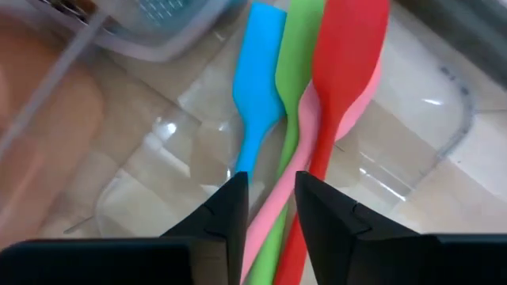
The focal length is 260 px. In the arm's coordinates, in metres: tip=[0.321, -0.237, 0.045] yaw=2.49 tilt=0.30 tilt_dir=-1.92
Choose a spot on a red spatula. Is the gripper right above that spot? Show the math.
Red spatula: at (354, 20)
Going straight down, the gripper lands at: (277, 166)
Gap right in the image ≈ 0.036 m
Gap up in the image ≈ 0.075 m
Image right, in the arm's axes = (cos(yaw), sin(yaw)) = (cos(2.49), sin(2.49)) = (-0.795, 0.606)
Image up, in the arm's axes = (-sin(yaw), cos(yaw)) = (-0.606, -0.795)
Move = gap right × image right + gap up × image up = 0.036 × (-0.795, 0.606) + 0.075 × (-0.606, -0.795) = (-0.074, -0.038) m
New position = tip + move = (0.321, -0.237) + (-0.074, -0.038) = (0.247, -0.275) m
Length of the move = √((-0.074)² + (-0.038)²) = 0.083 m
Lined up (within 0.02 m)? 0.083 ≥ 0.02, so no
